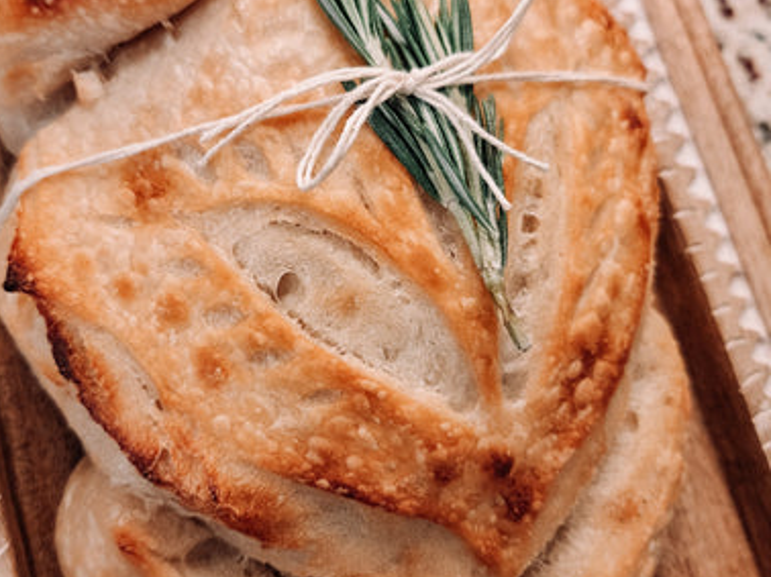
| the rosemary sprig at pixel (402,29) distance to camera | 50.0 cm |
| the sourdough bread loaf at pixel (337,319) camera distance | 48.3 cm |
